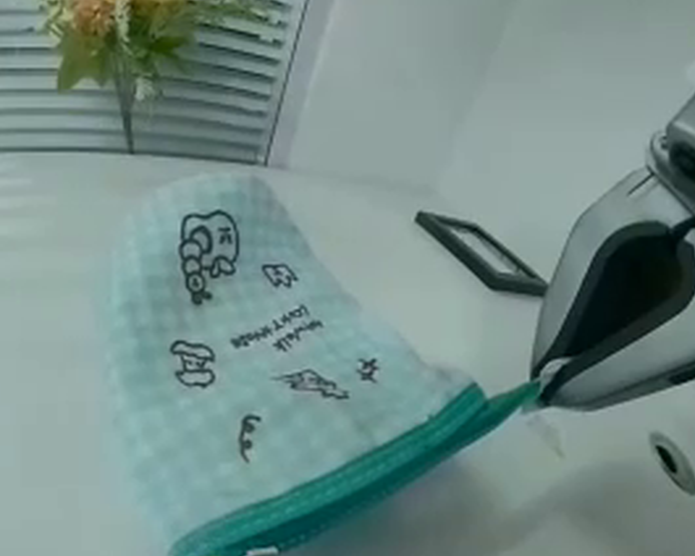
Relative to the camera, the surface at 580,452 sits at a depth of 25 cm.
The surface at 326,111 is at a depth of 56 cm.
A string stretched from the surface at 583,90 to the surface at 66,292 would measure 63 cm.
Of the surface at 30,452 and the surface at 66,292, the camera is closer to the surface at 30,452.
